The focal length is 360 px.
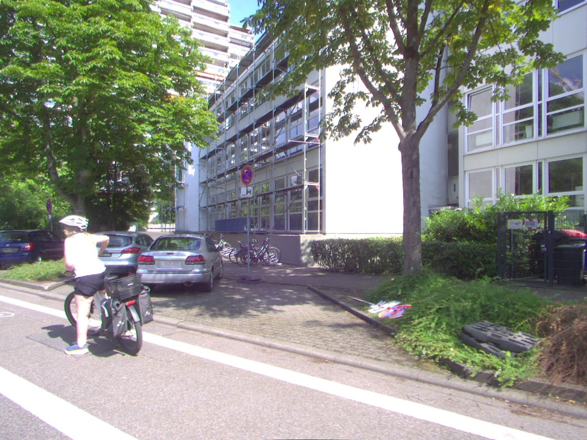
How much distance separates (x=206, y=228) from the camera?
31569mm

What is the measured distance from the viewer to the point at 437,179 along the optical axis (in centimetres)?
1890

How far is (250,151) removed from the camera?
23.3 metres

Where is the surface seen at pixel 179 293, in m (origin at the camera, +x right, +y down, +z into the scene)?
(-2.83, 1.75, 9.04)

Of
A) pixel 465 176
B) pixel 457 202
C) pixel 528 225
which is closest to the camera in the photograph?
pixel 528 225

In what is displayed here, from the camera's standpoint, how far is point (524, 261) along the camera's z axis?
35.0 ft

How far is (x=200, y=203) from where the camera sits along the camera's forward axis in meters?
31.4

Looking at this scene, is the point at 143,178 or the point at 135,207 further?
the point at 135,207

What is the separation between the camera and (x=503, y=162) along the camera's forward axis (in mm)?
15688

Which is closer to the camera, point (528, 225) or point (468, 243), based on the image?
point (528, 225)

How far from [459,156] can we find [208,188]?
69.1ft

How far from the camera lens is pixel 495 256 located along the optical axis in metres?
9.77

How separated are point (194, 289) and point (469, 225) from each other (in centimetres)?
863

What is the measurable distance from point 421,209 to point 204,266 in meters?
5.05

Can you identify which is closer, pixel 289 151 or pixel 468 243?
pixel 468 243

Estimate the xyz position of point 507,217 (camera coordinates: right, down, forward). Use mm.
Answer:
(6003, -58, 9871)

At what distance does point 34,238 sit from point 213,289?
9.57 meters

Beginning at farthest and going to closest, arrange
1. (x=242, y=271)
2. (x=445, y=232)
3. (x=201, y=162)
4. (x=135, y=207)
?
(x=201, y=162) > (x=135, y=207) > (x=242, y=271) > (x=445, y=232)

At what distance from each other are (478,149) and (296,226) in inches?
379

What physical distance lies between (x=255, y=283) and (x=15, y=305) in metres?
5.55

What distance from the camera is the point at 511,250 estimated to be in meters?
10.2

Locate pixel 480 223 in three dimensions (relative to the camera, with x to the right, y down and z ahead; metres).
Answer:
(5.73, 0.11, 10.84)

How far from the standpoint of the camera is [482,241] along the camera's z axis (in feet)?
34.7
